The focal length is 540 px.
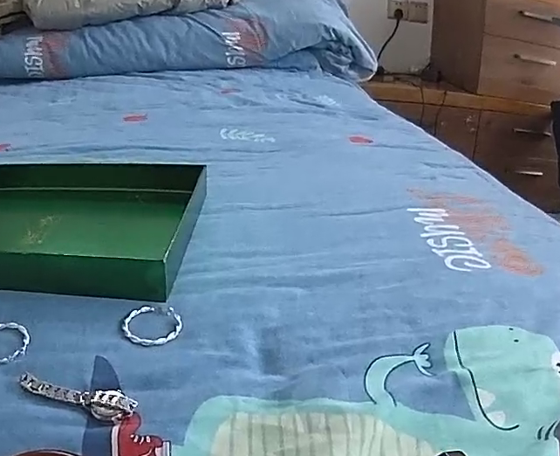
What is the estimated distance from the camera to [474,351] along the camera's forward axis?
0.353 metres

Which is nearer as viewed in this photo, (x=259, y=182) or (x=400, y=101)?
(x=259, y=182)

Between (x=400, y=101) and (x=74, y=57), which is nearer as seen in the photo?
(x=74, y=57)

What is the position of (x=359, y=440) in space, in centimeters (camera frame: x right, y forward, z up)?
(4.7, 27.7, -11.4)

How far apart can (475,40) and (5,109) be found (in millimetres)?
1505

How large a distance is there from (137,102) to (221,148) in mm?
359

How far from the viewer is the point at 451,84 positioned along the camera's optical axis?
1.885 m

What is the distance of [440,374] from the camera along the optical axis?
330mm

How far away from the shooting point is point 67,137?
2.581 feet

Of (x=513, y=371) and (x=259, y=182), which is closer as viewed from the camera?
(x=513, y=371)

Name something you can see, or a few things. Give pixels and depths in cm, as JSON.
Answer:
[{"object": "empty green tray", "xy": [26, 266], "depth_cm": 37.4}, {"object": "silver watch", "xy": [93, 402], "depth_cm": 28.4}]

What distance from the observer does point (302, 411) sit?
296 millimetres

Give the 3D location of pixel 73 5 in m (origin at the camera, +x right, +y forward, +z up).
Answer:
(-0.529, 1.292, 0.617)

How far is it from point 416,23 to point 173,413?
2.056 metres

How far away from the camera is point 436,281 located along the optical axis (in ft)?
1.430

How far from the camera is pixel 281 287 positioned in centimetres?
41.3

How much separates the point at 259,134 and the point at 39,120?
0.416 meters

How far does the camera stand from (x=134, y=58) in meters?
1.362
